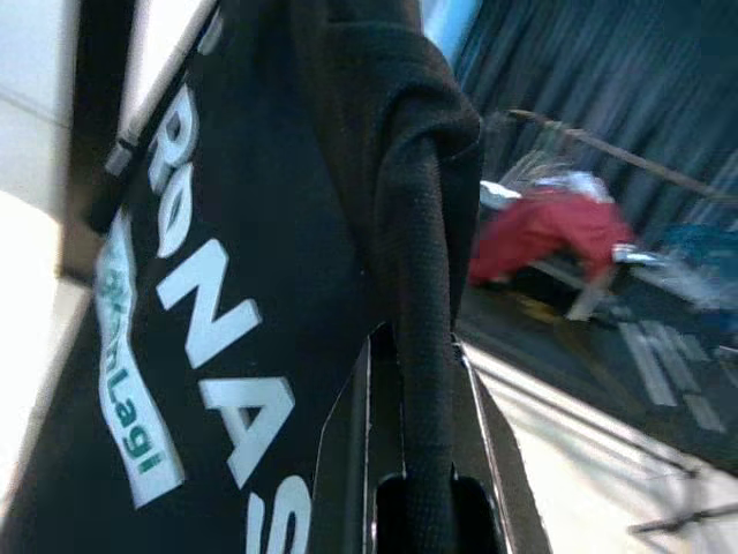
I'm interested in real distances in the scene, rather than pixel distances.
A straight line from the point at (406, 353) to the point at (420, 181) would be 29 mm long.
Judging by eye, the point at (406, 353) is 71 mm from the camera.
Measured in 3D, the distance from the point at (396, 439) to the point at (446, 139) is 53 mm.
